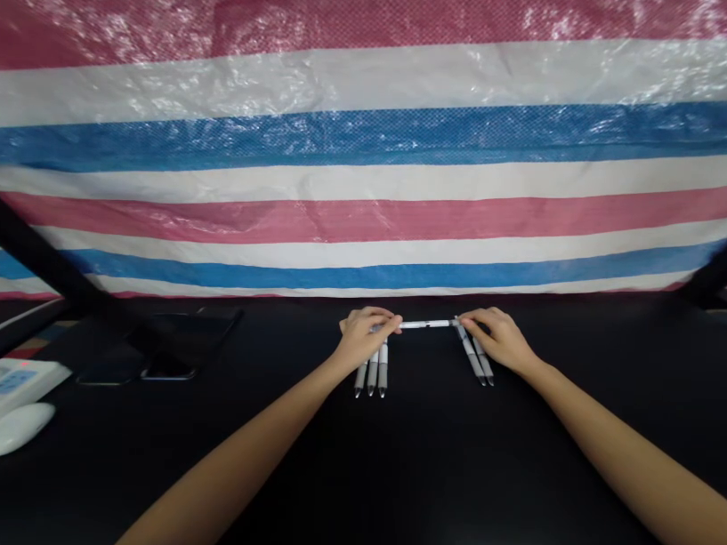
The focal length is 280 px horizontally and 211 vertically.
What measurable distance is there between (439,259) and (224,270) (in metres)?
0.331

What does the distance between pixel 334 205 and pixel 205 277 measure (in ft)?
0.949

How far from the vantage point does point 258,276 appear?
459 mm

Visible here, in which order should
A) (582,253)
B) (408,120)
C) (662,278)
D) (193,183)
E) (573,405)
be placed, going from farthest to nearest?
(662,278)
(582,253)
(193,183)
(573,405)
(408,120)

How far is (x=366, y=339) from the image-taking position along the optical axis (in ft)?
1.292

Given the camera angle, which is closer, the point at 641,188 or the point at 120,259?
the point at 641,188

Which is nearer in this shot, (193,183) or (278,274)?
(193,183)

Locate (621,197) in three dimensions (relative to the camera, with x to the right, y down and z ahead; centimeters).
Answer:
(32.8, -12.5, 32.4)

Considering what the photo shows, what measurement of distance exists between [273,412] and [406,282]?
10.71 inches

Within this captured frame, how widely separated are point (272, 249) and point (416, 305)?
29.1 cm

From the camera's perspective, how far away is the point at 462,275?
434mm

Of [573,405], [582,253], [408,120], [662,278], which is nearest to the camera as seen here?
[408,120]

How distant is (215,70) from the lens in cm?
24.5

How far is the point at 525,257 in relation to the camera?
1.299 feet

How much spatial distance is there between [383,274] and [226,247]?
0.229 metres

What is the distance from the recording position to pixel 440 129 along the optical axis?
0.259 meters

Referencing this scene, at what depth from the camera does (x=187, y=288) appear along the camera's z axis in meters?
0.531

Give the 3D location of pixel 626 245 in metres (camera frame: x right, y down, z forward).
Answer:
(0.400, -0.054, 0.395)

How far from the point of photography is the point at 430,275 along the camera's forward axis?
0.435 m

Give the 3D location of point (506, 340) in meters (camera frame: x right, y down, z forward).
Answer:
(0.189, 0.117, 0.366)

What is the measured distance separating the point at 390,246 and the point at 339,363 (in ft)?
0.693

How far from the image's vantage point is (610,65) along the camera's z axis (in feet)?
0.686
